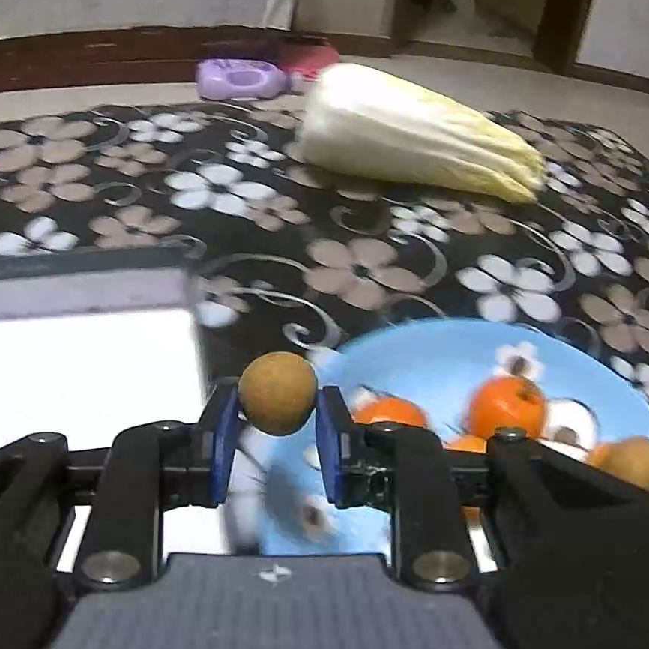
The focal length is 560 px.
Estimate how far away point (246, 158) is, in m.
0.452
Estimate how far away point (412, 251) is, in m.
0.374
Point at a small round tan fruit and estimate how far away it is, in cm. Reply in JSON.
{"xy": [276, 389], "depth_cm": 15.3}
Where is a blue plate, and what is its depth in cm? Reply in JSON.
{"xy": [426, 362], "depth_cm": 26.6}
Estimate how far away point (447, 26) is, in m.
2.739
